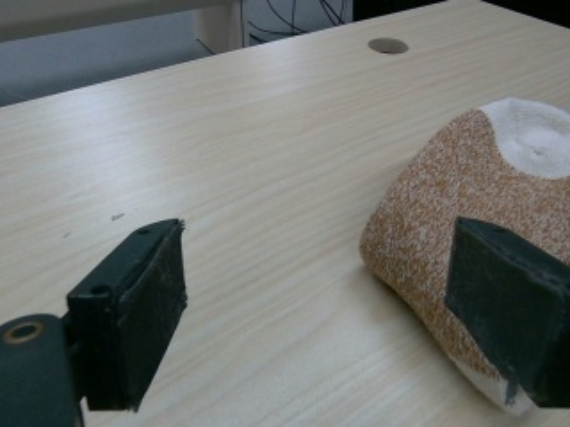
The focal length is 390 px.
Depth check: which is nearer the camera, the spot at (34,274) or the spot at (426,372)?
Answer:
The spot at (426,372).
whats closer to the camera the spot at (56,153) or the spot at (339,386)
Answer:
The nearer one is the spot at (339,386).
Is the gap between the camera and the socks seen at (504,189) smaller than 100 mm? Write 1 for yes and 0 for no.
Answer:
0
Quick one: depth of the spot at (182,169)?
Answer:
About 296 mm.
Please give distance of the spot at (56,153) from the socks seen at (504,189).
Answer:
Just about 317 mm.
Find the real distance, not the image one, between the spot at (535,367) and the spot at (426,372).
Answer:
Straight line: 134 mm.
